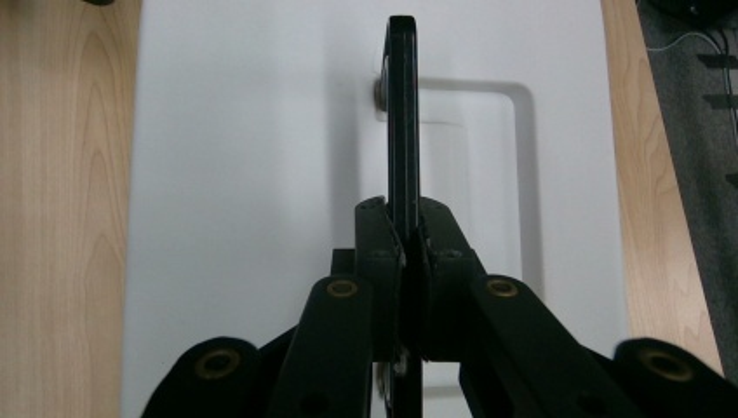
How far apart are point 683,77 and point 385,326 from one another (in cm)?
152.5

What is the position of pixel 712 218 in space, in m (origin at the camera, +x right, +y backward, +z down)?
(1.026, -1.118, 0.030)

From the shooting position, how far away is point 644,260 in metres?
0.323

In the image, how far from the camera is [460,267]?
76 millimetres

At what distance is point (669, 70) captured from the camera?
1.162 m

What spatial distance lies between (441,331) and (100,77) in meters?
0.306

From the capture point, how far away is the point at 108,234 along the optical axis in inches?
10.06

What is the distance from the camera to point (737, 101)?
1196mm

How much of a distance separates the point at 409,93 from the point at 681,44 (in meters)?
1.543

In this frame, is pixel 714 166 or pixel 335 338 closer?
pixel 335 338

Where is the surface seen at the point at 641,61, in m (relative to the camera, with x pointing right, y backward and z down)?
(0.257, -0.354, -0.138)

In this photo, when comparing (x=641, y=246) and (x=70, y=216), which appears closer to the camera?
(x=70, y=216)

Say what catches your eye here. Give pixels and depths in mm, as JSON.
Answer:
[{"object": "lid handle", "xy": [401, 112], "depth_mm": 92}]

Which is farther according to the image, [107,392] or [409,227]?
[107,392]

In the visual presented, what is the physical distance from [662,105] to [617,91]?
1056 millimetres

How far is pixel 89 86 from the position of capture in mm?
267

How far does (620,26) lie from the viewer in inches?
13.98

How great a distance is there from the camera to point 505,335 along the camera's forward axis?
60mm
